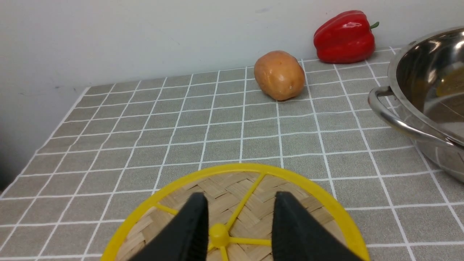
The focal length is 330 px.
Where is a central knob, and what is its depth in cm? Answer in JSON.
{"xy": [218, 230], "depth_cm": 25.1}
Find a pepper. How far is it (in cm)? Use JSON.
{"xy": [343, 36], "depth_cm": 47.3}
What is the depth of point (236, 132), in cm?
41.3
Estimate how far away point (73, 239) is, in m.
0.318
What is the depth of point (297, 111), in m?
0.429
